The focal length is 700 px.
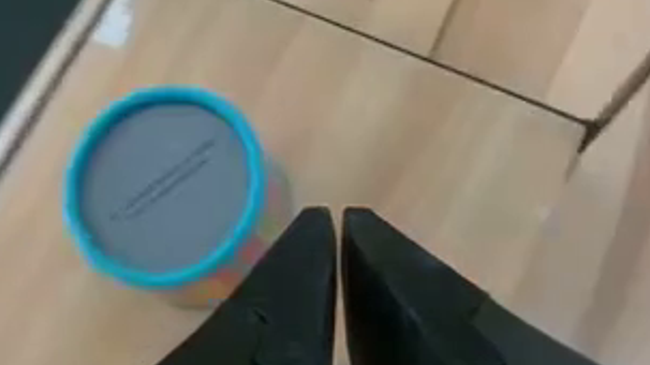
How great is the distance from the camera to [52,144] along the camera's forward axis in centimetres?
27.5

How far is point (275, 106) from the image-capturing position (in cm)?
27.1

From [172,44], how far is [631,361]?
218 mm

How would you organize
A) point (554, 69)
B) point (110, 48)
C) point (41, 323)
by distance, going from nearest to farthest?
point (41, 323) < point (110, 48) < point (554, 69)

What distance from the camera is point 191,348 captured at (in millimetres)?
64

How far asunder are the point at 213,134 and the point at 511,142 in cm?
11.5

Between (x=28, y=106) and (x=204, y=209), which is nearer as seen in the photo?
(x=204, y=209)

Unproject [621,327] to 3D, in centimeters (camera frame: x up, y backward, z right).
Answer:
(-5.5, -28.2, 11.3)

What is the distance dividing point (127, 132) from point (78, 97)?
0.082 m

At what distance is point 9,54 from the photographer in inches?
49.66

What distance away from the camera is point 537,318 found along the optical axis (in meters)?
0.286

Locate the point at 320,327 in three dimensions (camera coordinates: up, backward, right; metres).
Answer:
(-0.014, -0.069, -0.001)

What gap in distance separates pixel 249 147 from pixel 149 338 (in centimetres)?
9.4

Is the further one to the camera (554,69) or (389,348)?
(554,69)

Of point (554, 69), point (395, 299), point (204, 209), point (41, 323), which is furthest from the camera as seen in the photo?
point (554, 69)

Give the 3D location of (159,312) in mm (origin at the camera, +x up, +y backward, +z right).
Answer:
(-47, -255, -61)

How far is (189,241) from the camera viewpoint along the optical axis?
0.649 feet

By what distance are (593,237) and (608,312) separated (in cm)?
3.0

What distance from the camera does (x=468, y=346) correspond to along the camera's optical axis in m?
0.066

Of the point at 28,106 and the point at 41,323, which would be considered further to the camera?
the point at 28,106

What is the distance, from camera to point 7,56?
4.136ft

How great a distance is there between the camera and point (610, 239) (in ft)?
0.956

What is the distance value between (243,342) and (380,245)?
3.0 centimetres
